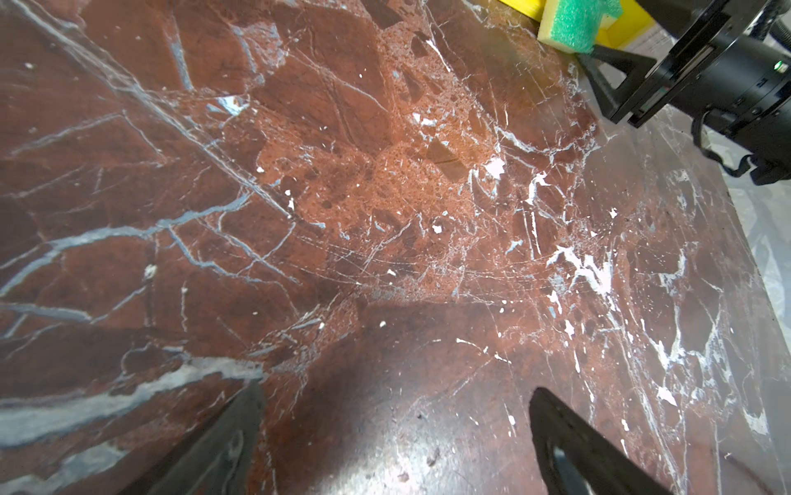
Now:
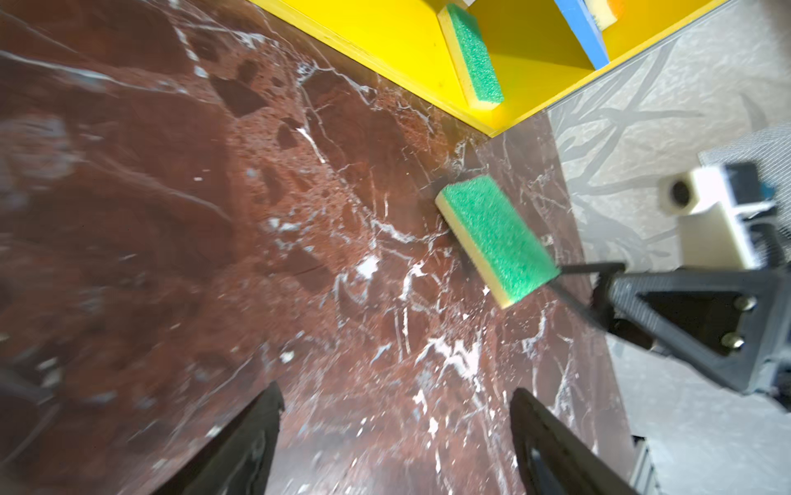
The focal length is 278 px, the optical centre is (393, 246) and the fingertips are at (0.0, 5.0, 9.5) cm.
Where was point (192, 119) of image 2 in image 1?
[352, 29]
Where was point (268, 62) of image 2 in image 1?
out of view
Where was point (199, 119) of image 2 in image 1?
[356, 29]
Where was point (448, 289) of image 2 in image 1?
[572, 203]
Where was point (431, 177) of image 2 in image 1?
[546, 94]
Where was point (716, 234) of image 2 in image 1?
out of view
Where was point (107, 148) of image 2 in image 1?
[303, 48]
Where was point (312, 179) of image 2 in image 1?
[441, 84]
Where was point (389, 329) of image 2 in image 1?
[520, 227]
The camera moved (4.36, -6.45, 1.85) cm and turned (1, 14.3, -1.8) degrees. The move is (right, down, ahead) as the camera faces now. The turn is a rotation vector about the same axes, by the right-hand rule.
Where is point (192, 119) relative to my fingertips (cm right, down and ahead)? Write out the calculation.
Match in image 1: (352, 29)
Lens distortion: small, but non-square pixels can throw off triangulation
Estimated depth ≈ 15.1 cm
Right of the camera ≈ -10.9 cm
Down from the camera ≈ -6.5 cm
Offset = (right, down, depth) - fingertips = (-10.9, -6.5, 15.1) - (0.0, 5.0, 9.5) = (-10.9, -11.5, 5.6) cm
If I closed now, would that point be between the fingertips? no
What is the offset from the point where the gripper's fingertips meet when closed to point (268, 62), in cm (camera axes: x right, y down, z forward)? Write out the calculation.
Match in image 1: out of view, so can't triangulate
Estimated depth ≈ 19.0 cm
Right of the camera ≈ -8.6 cm
Down from the camera ≈ -11.8 cm
Offset = (right, down, depth) - fingertips = (-8.6, -11.8, 19.0) - (0.0, 5.0, 9.5) = (-8.6, -16.8, 9.5) cm
If I closed now, would that point be between the fingertips? no
